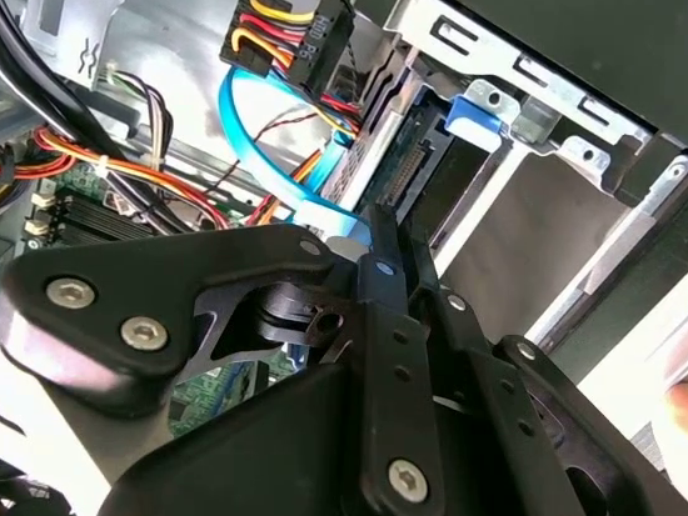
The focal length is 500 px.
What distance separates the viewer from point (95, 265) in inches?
3.13

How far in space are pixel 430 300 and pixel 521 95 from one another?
69 millimetres

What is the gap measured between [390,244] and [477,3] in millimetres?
63

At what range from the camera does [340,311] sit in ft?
0.36

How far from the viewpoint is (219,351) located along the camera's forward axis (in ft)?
0.35

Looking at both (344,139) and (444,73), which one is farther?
(344,139)

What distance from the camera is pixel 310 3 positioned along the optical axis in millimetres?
272

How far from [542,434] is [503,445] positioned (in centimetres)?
1.1

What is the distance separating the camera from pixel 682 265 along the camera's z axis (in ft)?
0.50

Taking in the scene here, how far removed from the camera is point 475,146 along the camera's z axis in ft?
0.51

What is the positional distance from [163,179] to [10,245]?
0.18 metres

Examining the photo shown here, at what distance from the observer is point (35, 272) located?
7.3 cm

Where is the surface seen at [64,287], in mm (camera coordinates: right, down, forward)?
(-41, 4, 73)

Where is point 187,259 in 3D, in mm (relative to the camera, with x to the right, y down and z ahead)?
(-29, 0, 91)

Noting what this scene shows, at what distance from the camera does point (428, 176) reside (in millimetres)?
161

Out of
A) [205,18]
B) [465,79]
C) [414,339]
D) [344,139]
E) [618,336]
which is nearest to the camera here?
[414,339]

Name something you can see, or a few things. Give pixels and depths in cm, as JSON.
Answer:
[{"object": "disk", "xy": [403, 164], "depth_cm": 16.3}]

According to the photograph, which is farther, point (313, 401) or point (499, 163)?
point (499, 163)
